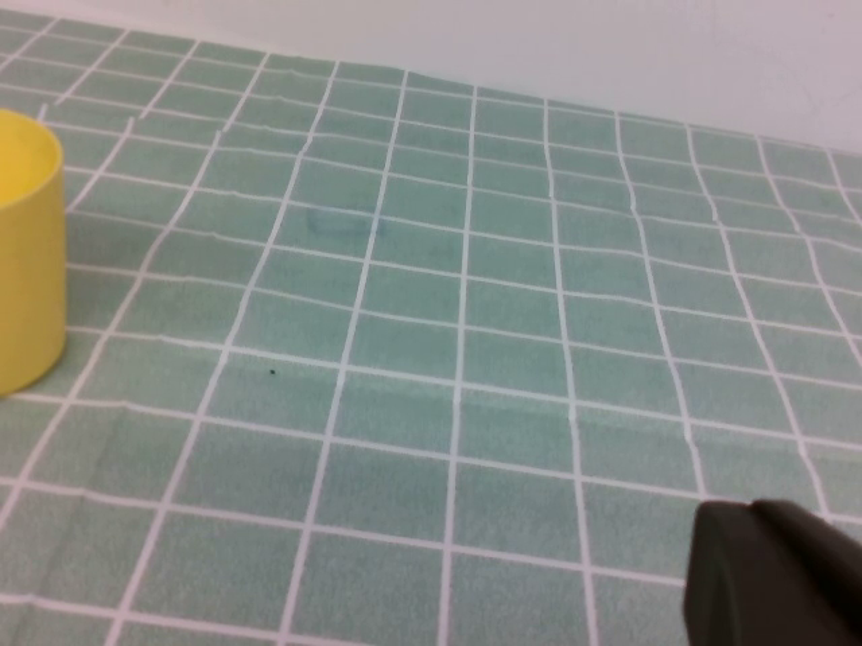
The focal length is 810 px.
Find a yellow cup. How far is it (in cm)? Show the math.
Location: (31, 151)
Edges: (32, 120), (32, 381)
Size in pixels = 381 - 120 = 261 px
Physical size ~ 9.4 cm
Distance = focal length * physical size / size in pixels = 810 * 9.4 / 261 = 29.2 cm
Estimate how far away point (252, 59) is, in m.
0.556
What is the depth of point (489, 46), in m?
0.554
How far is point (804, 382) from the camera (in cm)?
37.6
